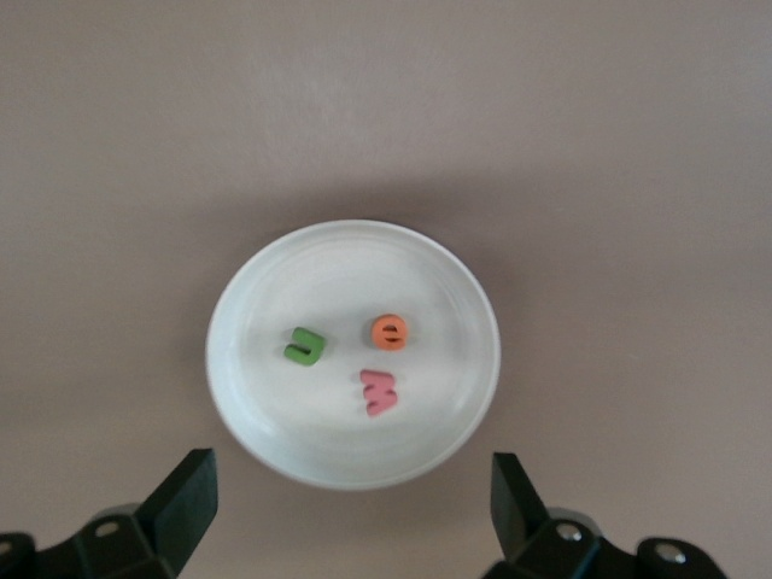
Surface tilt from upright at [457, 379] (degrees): 67°
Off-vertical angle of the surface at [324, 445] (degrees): 71°
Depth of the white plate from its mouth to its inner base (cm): 2.2 centimetres
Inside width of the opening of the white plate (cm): 19.0 centimetres
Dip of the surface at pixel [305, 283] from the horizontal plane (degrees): 4°
